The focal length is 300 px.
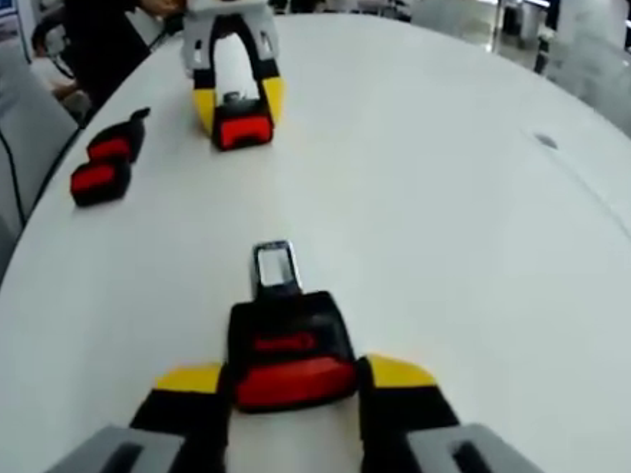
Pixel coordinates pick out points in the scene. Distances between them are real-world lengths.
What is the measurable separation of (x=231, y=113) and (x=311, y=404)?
0.236 meters

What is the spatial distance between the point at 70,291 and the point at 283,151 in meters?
0.202

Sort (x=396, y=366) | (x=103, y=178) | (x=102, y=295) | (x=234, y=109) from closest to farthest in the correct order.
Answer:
(x=396, y=366)
(x=102, y=295)
(x=103, y=178)
(x=234, y=109)

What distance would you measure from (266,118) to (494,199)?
206 mm

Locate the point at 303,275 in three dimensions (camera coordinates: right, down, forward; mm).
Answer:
(-7, 22, 166)

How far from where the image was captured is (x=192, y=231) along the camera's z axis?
186 mm

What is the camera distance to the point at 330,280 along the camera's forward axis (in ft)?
0.540

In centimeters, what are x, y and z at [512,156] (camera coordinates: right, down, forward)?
(22.1, -8.5, 27.7)

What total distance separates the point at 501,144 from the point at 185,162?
339 millimetres

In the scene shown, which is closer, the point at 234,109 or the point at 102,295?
the point at 102,295

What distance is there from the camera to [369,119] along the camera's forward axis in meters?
0.308

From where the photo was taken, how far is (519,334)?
140mm

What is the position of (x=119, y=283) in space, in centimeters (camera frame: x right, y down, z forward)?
(-11.6, 2.9, 15.4)

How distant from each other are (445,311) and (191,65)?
0.288 m

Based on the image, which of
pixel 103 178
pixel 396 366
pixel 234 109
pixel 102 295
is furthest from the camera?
pixel 234 109

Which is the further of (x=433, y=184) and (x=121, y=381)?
(x=433, y=184)

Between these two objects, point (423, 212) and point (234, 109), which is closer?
point (423, 212)

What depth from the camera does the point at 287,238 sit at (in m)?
0.185

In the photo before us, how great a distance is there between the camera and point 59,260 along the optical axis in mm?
161

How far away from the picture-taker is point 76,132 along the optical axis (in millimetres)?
314

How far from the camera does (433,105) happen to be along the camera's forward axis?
357mm

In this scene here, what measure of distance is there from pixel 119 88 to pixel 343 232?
0.558 metres

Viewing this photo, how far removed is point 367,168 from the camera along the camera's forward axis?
0.240 meters
